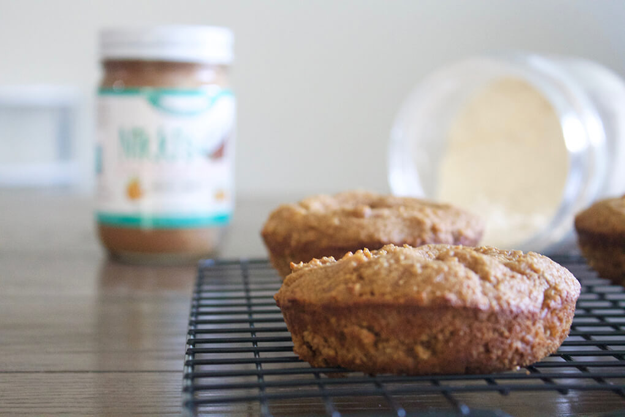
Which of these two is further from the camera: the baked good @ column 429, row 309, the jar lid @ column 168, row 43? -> The jar lid
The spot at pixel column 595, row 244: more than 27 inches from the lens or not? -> No
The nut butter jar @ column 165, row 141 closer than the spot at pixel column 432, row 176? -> Yes
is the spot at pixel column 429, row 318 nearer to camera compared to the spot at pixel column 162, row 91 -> Yes
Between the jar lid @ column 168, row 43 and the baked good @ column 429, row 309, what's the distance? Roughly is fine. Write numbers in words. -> Ten inches
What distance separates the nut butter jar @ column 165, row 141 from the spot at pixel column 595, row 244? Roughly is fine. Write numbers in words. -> Eight inches
